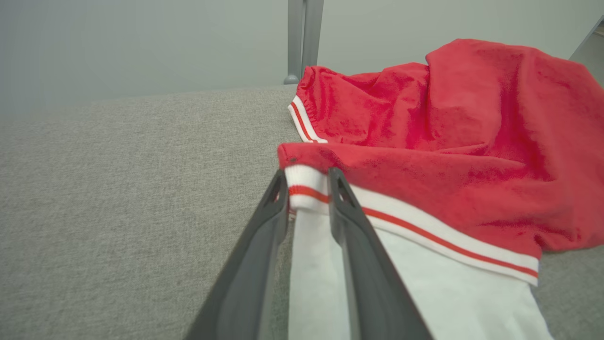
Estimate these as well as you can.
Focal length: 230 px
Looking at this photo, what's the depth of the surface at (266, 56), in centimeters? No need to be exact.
~54 centimeters

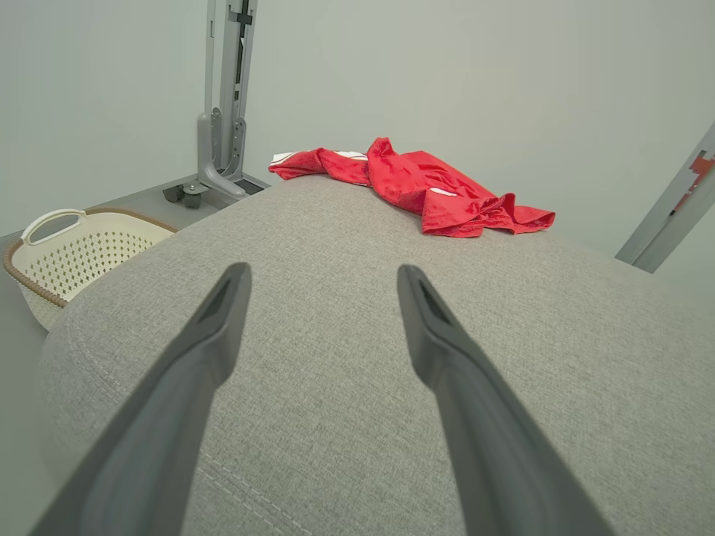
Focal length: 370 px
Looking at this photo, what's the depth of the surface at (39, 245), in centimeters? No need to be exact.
~55 centimeters

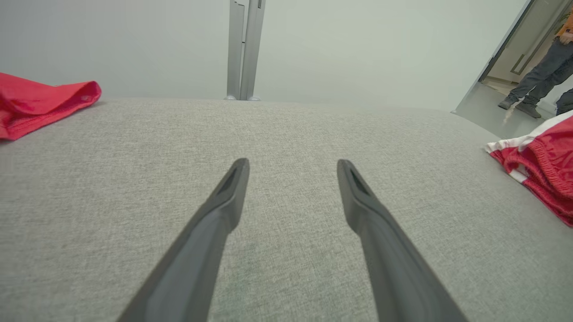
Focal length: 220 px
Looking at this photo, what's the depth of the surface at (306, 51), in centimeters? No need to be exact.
~61 centimeters

